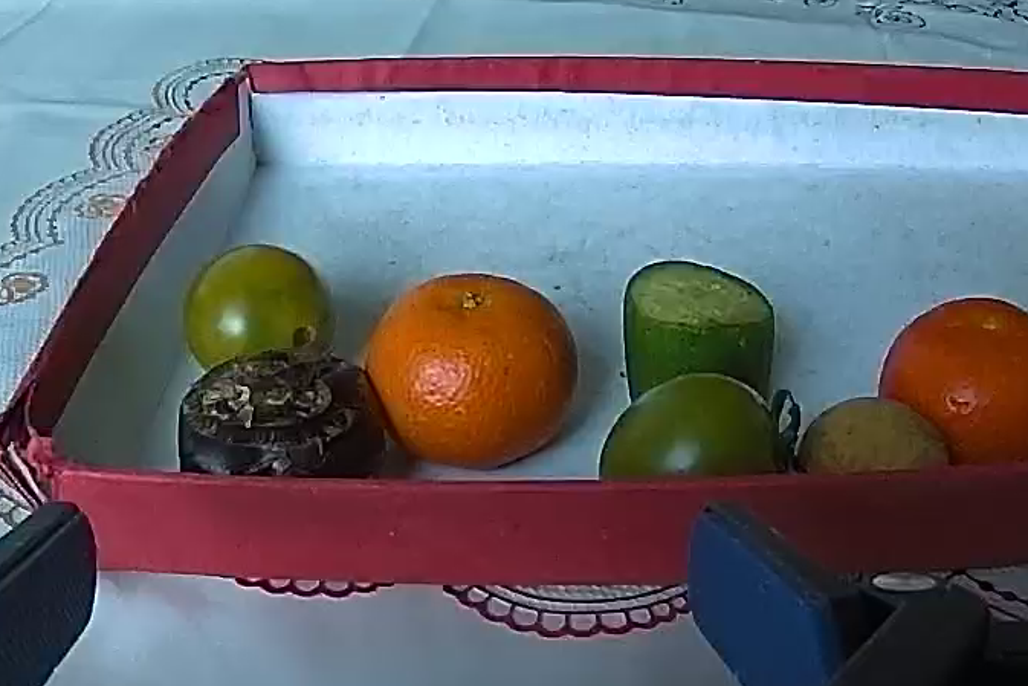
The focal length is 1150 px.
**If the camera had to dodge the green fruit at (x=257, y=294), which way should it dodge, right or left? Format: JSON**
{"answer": "right"}

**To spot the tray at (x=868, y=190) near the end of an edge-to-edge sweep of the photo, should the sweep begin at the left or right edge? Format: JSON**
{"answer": "left"}

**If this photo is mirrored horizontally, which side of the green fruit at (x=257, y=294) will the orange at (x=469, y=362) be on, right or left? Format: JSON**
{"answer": "left"}

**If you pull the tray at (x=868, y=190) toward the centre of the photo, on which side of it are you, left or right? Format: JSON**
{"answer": "left"}

